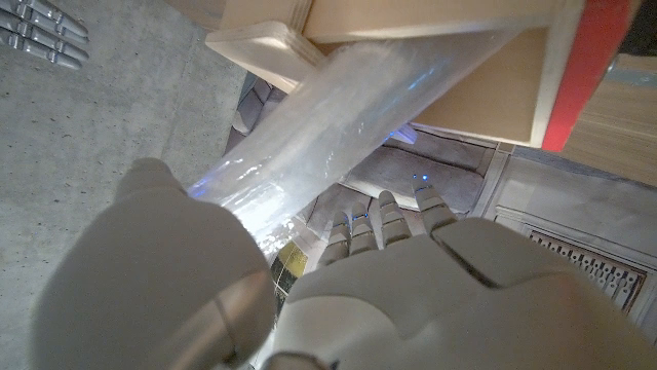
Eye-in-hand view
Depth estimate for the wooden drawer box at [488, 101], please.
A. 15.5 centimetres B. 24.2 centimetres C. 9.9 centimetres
A.
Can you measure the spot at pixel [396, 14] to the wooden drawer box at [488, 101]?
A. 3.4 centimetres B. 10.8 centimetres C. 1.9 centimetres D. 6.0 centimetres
B.
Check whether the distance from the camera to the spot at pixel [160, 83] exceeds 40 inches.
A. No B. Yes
A.
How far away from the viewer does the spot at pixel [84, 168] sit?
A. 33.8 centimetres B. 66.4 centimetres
B.
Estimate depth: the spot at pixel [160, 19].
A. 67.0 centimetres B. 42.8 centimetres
A.
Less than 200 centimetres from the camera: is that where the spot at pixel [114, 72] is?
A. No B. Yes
B.
